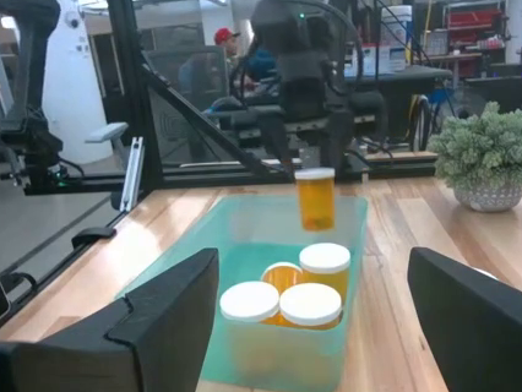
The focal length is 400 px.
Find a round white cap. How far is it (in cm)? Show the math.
Location: (309, 304)
Edge pixels: (279, 305), (341, 305)
Size in the image = 341 - 279 = 62 px
Actual size ≈ 4.4 cm
Depth = focal length × actual size / size in the image = 400 × 4.4 / 62 = 28.4 cm
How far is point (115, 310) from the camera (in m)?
0.068
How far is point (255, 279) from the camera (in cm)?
45.4
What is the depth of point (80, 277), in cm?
48.8
